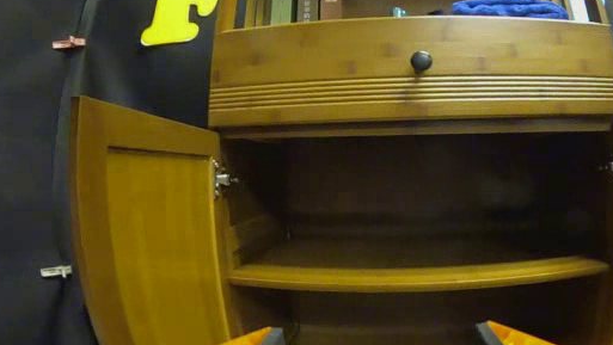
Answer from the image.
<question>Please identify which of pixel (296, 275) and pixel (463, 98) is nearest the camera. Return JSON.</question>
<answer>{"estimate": "pixel (463, 98)"}</answer>
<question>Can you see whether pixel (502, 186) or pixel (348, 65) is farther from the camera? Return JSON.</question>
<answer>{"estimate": "pixel (502, 186)"}</answer>
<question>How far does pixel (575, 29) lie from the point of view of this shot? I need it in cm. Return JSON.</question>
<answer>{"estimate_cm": 13.7}</answer>
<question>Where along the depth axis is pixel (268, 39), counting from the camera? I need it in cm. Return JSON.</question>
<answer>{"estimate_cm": 17.6}</answer>
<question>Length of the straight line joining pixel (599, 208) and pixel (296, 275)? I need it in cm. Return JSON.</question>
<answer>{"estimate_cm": 16.9}</answer>
